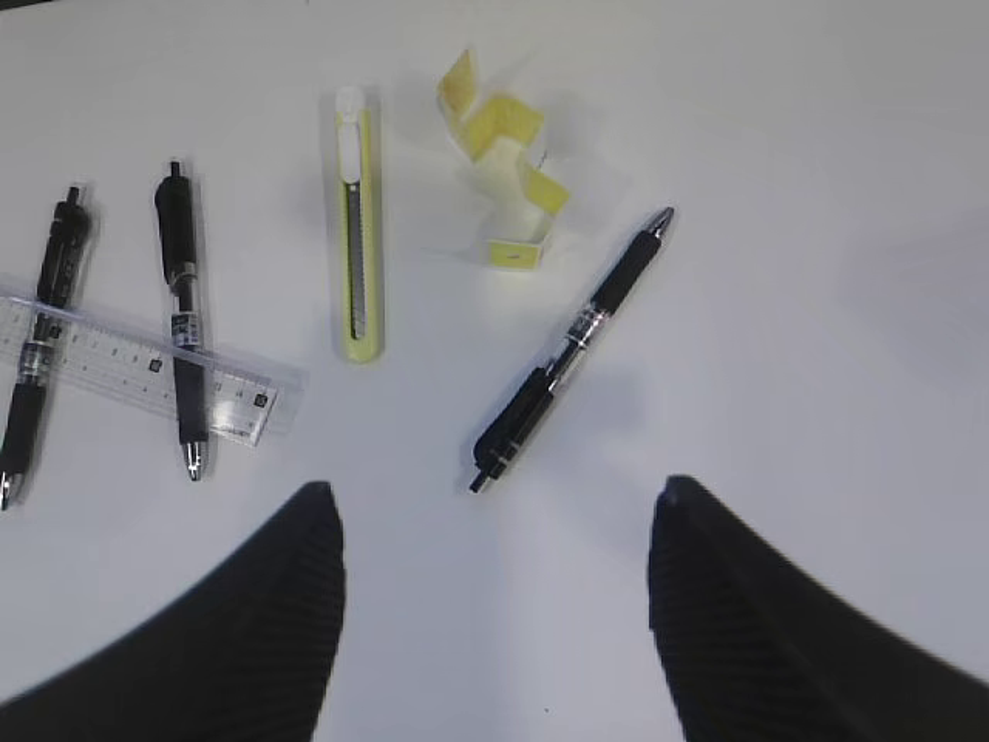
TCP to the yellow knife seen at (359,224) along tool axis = 233 millimeters
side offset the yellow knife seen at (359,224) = left by 54 millimeters
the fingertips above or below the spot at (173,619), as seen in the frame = above
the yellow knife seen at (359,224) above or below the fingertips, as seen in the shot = above
